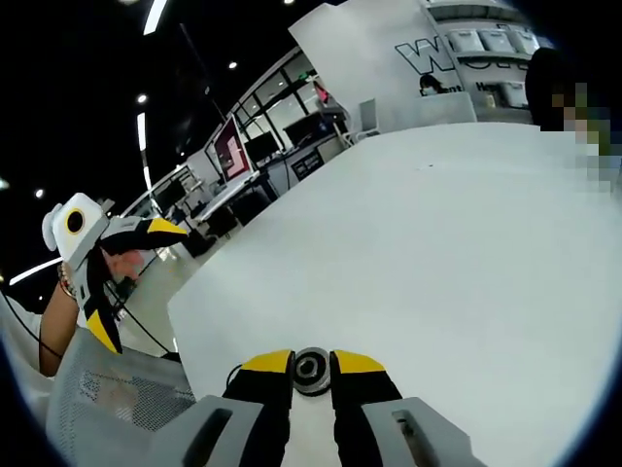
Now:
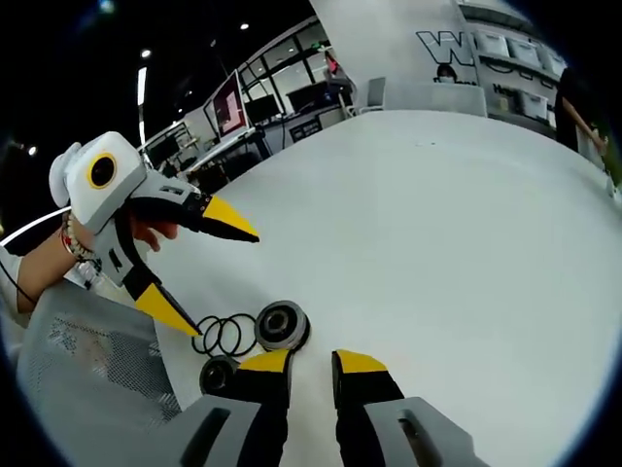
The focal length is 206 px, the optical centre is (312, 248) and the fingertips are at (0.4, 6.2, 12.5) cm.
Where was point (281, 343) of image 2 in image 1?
[312, 386]
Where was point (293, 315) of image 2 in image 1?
[322, 360]
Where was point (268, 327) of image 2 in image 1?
[300, 373]
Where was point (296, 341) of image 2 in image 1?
[327, 382]
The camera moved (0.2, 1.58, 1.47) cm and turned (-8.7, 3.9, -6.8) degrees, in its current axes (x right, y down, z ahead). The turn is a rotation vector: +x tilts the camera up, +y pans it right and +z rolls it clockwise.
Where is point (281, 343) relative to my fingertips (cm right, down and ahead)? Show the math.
In image 1: (312, 386)
Lens distortion: too large to triangulate
Estimated depth ≈ 13.4 cm
Right of the camera ≈ -2.2 cm
Down from the camera ≈ 6.7 cm
From the fingertips = (right, down, depth) - fingertips = (-2.2, 6.7, 13.4) - (0.4, 6.2, 12.5) = (-2.6, 0.5, 0.9) cm
Between the fingers? maybe
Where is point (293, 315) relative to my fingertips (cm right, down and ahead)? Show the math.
In image 1: (322, 360)
Lens distortion: too large to triangulate
Estimated depth ≈ 14.6 cm
Right of the camera ≈ -1.4 cm
Down from the camera ≈ 4.9 cm
From the fingertips = (right, down, depth) - fingertips = (-1.4, 4.9, 14.6) - (0.4, 6.2, 12.5) = (-1.8, -1.3, 2.1) cm
Between the fingers? no
